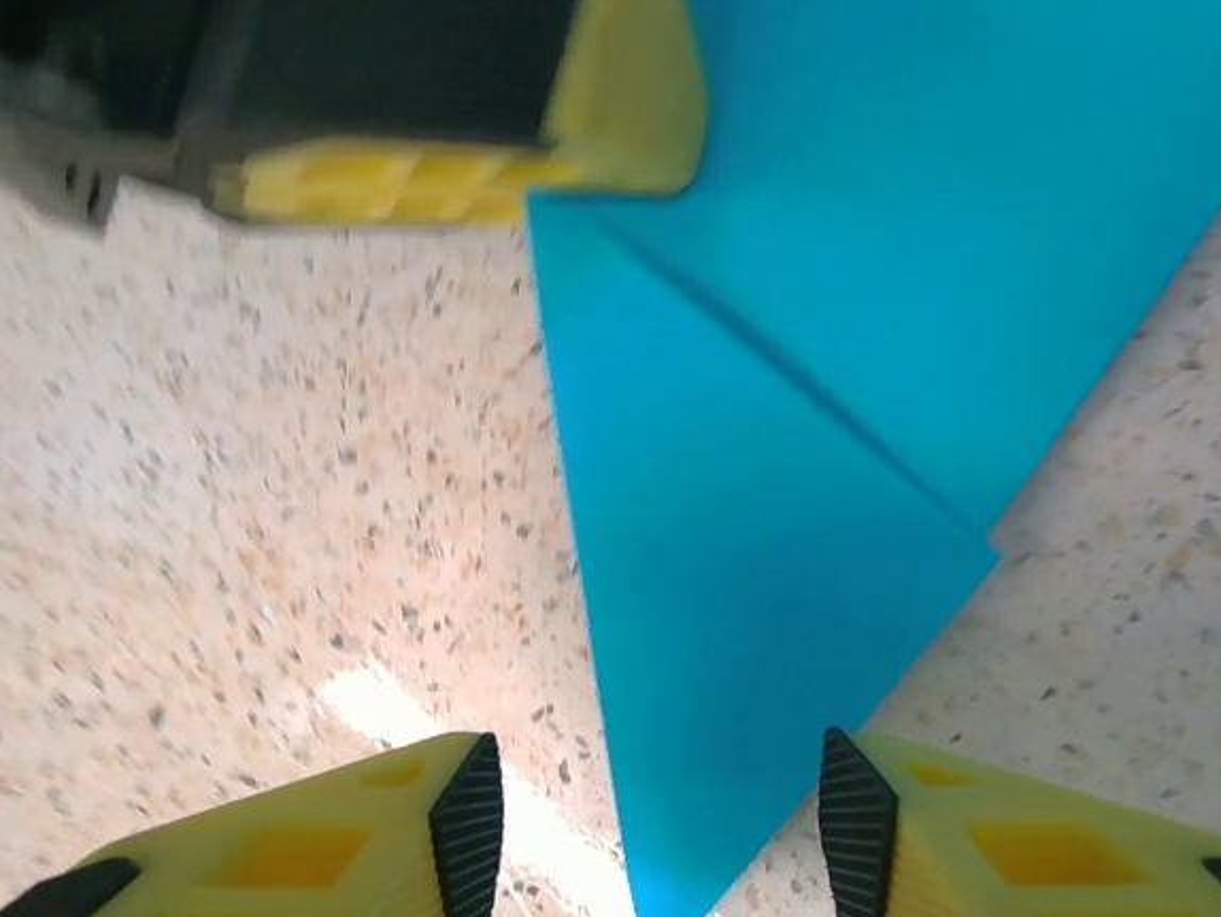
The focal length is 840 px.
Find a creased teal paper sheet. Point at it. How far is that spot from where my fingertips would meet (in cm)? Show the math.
Where the fingertips would meet: pixel (662, 775), depth ≈ 9.3 cm
Creased teal paper sheet: pixel (975, 147), depth ≈ 13.4 cm
Forward = object depth - fingertip depth = 13.4 - 9.3 = 4.1 cm
Right of the fingertips ≈ 5.1 cm
Down from the fingertips ≈ -8.6 cm
Straight-line distance = √(forward² + right² + down²) = √(4.1² + 5.1² + (-8.6)²) = 10.8 cm
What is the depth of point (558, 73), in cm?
9.1
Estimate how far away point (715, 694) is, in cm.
13.3
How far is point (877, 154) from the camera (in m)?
0.136
